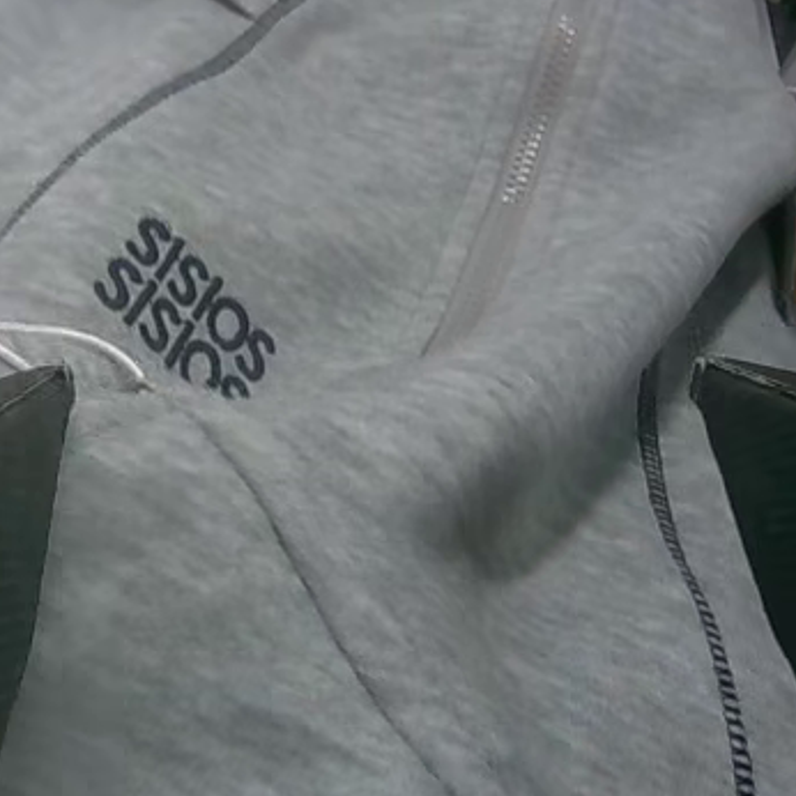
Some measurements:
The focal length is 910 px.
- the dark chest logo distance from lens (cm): 15.7
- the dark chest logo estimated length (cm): 3.4
